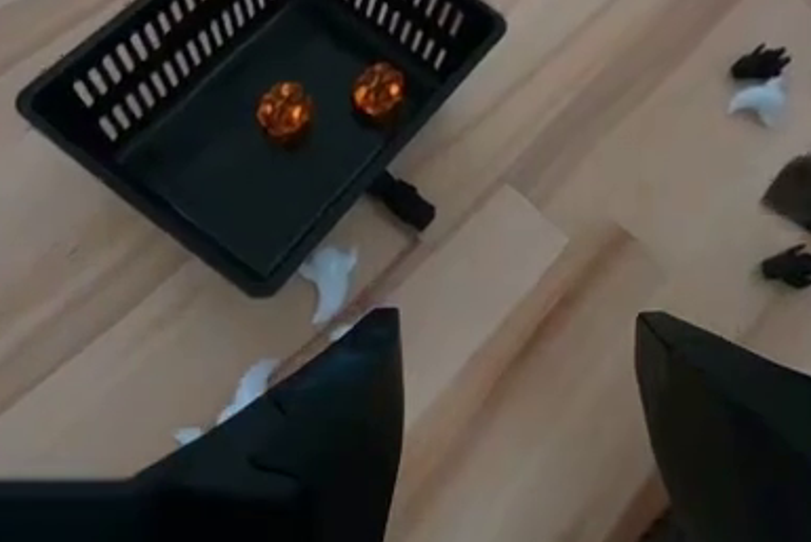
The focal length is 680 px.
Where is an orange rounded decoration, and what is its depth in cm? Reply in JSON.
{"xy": [285, 110], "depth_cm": 29.7}
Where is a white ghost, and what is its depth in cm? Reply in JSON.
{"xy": [327, 268], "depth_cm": 28.8}
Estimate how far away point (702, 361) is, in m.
0.086
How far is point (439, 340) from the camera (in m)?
0.297
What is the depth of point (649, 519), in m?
0.294
